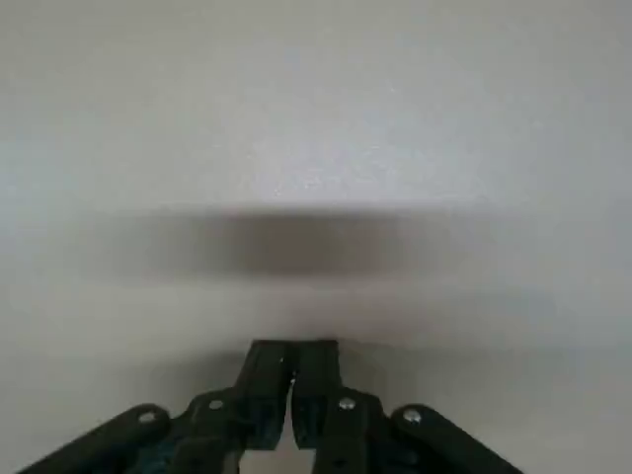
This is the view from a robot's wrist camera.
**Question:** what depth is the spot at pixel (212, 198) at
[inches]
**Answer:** 6.1 inches

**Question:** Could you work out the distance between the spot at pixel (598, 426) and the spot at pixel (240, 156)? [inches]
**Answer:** 7.6 inches

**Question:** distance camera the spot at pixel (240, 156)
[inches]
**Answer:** 6.1 inches

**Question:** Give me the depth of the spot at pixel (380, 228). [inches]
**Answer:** 6.1 inches

